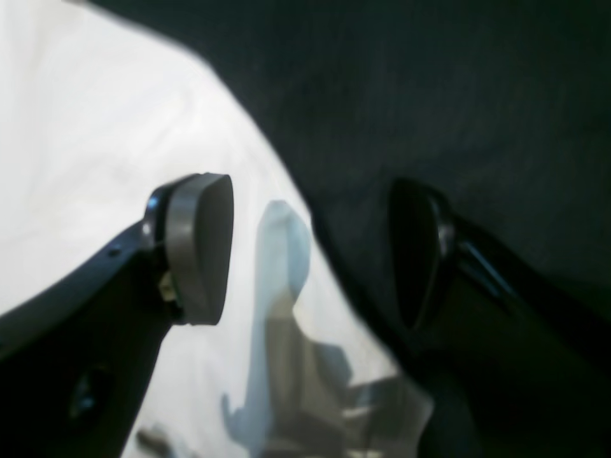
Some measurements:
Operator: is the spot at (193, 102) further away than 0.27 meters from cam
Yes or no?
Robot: no
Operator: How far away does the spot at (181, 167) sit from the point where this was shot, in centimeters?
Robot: 17.0 centimeters
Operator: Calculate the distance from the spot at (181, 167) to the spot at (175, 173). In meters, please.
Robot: 0.004 meters
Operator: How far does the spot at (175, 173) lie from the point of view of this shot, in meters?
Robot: 0.171 meters
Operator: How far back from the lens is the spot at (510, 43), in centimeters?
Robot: 12.6 centimeters
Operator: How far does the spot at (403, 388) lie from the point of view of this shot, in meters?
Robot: 0.133 meters
